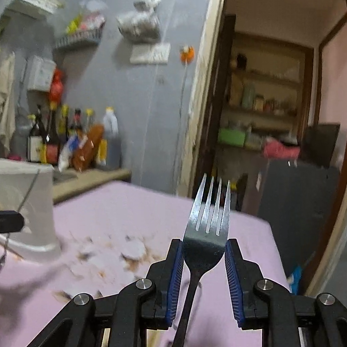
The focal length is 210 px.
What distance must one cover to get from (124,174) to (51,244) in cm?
57.6

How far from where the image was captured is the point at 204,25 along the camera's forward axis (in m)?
0.701

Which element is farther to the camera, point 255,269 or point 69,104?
point 69,104

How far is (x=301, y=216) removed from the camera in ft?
3.384

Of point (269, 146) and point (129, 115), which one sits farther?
point (269, 146)

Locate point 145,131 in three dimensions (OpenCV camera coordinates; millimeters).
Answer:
(-118, -171, 833)

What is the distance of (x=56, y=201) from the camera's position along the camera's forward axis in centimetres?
47.3

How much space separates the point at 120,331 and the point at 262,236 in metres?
0.416

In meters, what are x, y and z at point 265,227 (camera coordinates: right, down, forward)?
(0.219, 0.128, 0.452)

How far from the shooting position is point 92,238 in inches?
12.86

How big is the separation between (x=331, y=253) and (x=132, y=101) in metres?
1.101

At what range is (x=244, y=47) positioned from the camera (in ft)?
5.954

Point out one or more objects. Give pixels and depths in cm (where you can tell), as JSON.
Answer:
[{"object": "steel fork", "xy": [208, 222], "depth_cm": 13.0}, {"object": "holder", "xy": [21, 203]}]

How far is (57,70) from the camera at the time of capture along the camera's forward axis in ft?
2.738

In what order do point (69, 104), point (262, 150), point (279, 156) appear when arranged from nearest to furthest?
point (69, 104), point (279, 156), point (262, 150)

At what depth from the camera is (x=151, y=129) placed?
0.825 meters

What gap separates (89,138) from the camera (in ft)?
2.540

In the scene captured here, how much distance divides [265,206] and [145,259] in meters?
0.955
